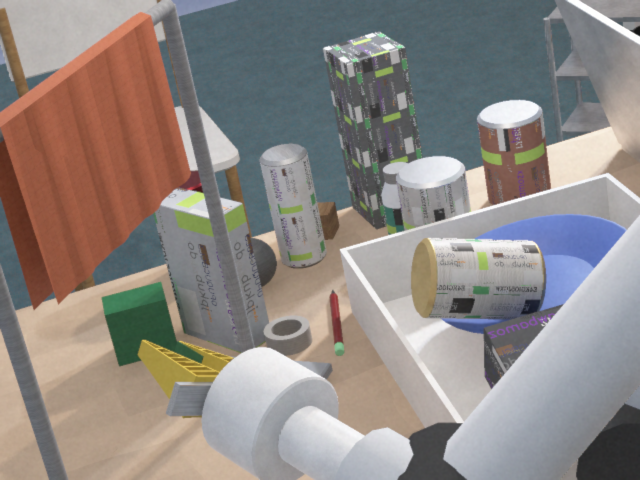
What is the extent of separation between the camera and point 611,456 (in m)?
0.946

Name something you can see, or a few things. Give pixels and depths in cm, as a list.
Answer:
- can (477, 278): 127.4 cm
- pen (336, 324): 144.4 cm

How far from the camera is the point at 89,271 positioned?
3.629 ft

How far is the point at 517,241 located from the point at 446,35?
383.3 centimetres

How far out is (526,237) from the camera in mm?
1438

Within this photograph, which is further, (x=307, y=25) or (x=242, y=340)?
(x=307, y=25)

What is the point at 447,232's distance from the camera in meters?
1.466

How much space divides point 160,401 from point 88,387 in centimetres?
9.3

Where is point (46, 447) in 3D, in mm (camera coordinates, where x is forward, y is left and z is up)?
(1079, 209, -159)

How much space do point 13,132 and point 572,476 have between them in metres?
0.511

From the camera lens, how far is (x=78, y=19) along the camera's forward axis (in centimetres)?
337.0

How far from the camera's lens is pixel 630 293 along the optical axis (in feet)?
2.808

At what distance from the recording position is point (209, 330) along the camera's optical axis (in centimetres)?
146.6

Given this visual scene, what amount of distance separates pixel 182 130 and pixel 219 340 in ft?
6.505

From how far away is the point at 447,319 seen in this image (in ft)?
4.380

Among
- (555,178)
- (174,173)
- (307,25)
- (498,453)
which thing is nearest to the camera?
(498,453)

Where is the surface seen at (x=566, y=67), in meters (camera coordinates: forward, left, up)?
(3.106, -0.542, 0.380)

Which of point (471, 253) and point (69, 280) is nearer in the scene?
point (69, 280)
